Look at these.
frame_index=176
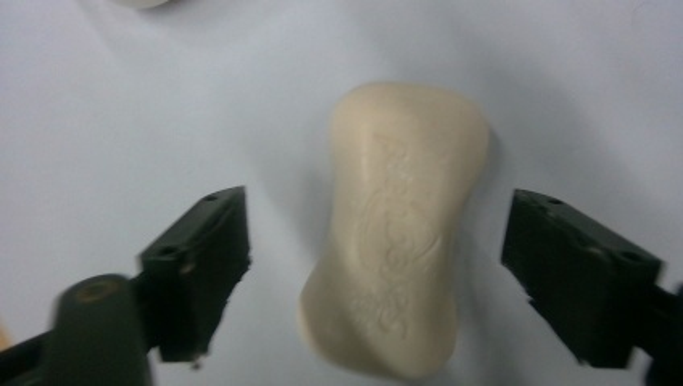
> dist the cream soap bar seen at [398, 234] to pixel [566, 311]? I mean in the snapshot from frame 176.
Roughly 4.3 centimetres in a straight line.
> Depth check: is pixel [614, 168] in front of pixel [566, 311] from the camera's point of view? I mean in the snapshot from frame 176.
No
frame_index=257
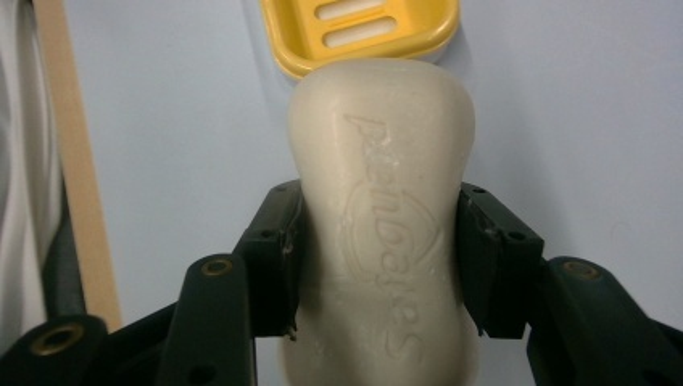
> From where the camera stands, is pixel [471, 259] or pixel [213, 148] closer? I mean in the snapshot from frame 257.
Pixel [471, 259] is closer.
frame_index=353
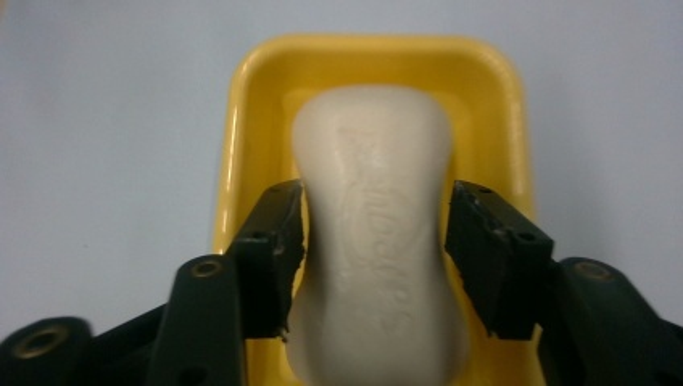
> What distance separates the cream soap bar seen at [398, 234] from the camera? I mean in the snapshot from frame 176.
About 10.1 centimetres from the camera.
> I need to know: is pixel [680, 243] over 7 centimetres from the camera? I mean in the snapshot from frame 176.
Yes
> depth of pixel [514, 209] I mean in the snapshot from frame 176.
Roughly 9.3 centimetres from the viewpoint.
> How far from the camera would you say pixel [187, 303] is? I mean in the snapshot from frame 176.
6.7 centimetres, roughly.
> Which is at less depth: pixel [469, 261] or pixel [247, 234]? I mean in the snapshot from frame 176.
The nearer one is pixel [247, 234].
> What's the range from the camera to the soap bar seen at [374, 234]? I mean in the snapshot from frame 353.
Close to 7.8 centimetres.
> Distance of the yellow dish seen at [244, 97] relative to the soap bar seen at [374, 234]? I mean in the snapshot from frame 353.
6.5 centimetres
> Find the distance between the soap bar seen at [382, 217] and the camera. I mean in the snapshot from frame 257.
The soap bar seen at [382, 217] sits about 7.2 centimetres away.
